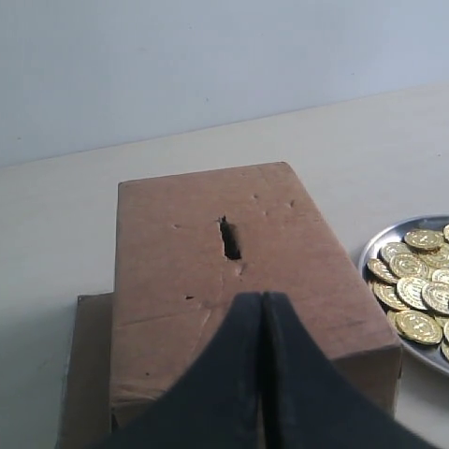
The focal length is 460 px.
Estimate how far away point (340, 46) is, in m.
0.71
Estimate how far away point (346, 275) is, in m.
0.25
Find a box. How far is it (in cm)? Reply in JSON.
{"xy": [290, 243], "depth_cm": 27.8}
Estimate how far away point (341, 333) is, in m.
0.22
